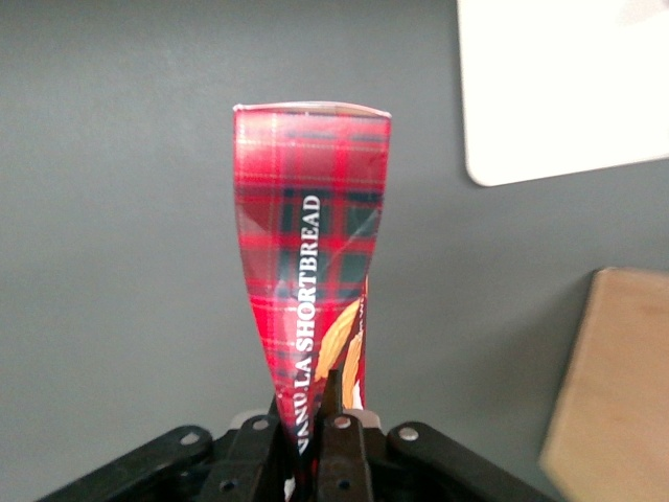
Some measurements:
### is the tray at (566,95) behind the box at (313,263) depth-wise
Yes

### Which is closest to the camera between point (164,406) and point (104,107)?
Point (104,107)

### Say whether point (358,201) sits closer to the lens than point (184,94) does.
Yes

### Distance, the box at (313,263) to point (331,448)? A rough figure will do.
48 mm

### What's the 3D distance point (276,412) to the tray at (566,95)? A rough figure will do.
581 mm

### What's farther from the viewpoint: point (592,217) or point (276,412)?
Point (592,217)

### Point (184,94) is how far from point (358,201)? A rough figure will do.
450 mm

### Give me the depth of point (331,448). A rough figure will do.
101 mm

